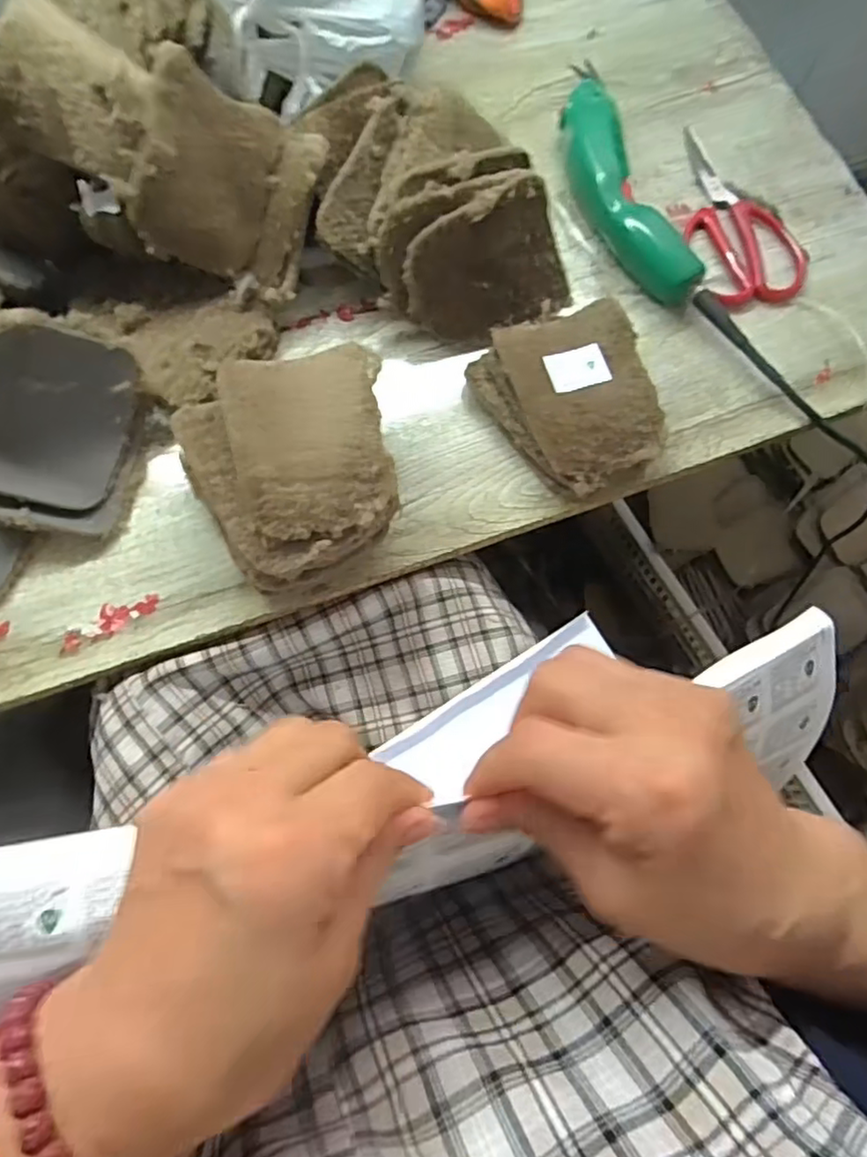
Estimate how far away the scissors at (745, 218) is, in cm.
54.3
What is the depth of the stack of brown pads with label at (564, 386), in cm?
46.6
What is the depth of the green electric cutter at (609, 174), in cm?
53.6
